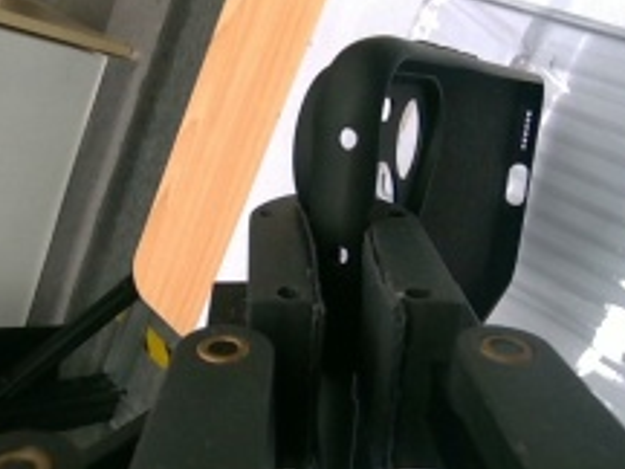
I want the one farther from the camera, the surface at (435, 172) or the surface at (201, 198). Answer in a sentence.
The surface at (201, 198) is the farther one.
I want the one farther from the camera, the surface at (94, 380) or the surface at (620, 345). Answer in a sentence.
The surface at (94, 380) is the farther one.
I want the one farther from the camera, the surface at (235, 421) or the surface at (21, 85). Answer in a sentence.
The surface at (21, 85) is the farther one.
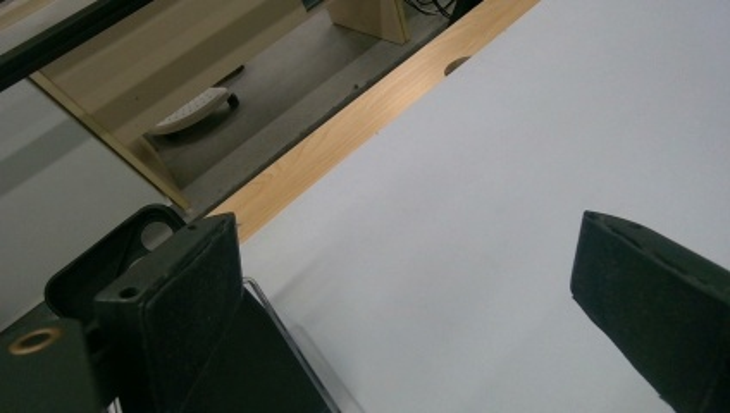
I want the one farther from the camera, the surface at (191, 136) or the surface at (562, 85). Answer in a sentence.
The surface at (191, 136) is the farther one.
I want the one farther from the camera, the surface at (290, 386) or the surface at (689, 110). Answer in a sentence.
The surface at (689, 110) is the farther one.
I want the one farther from the camera, the surface at (357, 351) or the surface at (679, 54). Answer in a sentence.
The surface at (679, 54) is the farther one.
